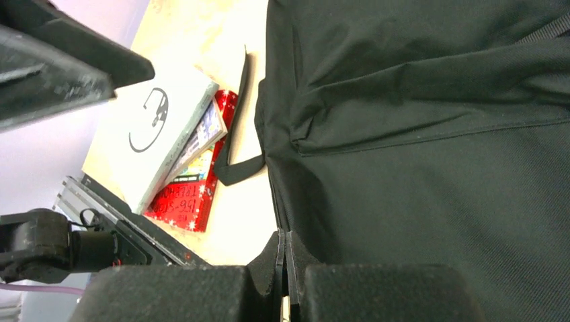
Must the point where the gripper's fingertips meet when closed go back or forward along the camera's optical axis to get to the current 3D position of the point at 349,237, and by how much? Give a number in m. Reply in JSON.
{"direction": "forward", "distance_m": 0.101}

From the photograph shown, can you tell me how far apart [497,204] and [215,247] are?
30.8 cm

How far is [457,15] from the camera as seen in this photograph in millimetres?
202

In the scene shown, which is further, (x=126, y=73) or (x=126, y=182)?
(x=126, y=182)

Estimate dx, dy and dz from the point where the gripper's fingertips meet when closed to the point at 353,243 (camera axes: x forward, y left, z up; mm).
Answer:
(98, -55, -30)

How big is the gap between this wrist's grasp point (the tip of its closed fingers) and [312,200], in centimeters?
11.9

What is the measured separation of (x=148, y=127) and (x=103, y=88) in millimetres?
306

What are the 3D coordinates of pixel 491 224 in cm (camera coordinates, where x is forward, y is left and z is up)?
(20.5, -14.3, -4.2)

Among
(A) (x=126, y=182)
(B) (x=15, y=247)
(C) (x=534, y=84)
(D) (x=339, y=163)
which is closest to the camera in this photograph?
(C) (x=534, y=84)

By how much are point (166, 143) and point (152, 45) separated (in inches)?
12.62

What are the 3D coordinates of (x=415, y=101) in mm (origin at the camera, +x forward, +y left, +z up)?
(243, -104, 53)

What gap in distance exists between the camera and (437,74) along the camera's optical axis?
0.219m

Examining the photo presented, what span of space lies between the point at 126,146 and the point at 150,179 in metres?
0.102

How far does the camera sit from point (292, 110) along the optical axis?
0.282 metres

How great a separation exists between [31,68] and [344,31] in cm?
20.9

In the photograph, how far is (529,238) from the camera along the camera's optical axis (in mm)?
193

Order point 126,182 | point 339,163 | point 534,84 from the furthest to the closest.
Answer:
point 126,182 > point 339,163 > point 534,84

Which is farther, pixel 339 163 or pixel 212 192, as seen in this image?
pixel 212 192

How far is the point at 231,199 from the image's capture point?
0.381 m

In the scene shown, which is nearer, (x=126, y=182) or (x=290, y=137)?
(x=290, y=137)

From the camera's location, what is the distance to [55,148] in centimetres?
61.9

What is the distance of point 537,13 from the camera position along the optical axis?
0.612 ft

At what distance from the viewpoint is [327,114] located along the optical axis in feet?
0.878

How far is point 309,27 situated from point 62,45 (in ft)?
0.632

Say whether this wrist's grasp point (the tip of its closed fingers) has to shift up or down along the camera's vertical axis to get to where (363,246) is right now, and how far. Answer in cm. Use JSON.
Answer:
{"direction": "down", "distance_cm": 3.2}

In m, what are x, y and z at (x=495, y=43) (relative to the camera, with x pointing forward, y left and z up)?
(0.200, -0.142, 0.084)

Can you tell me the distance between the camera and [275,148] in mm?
289
